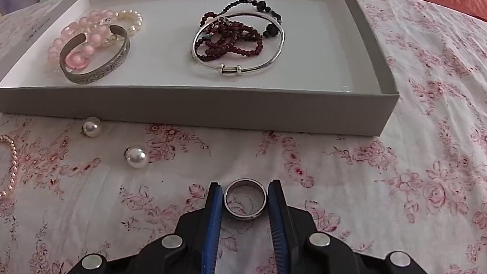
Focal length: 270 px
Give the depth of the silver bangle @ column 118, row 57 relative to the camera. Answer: 7.7 inches.
